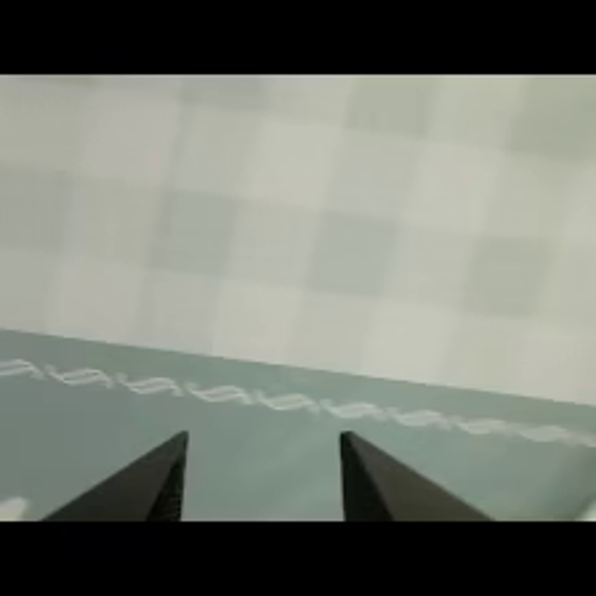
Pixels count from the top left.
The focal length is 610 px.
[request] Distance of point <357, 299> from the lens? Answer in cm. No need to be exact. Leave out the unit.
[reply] 31
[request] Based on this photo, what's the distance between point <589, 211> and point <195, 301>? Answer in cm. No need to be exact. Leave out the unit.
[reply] 20
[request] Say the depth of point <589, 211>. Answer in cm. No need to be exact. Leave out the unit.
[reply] 31
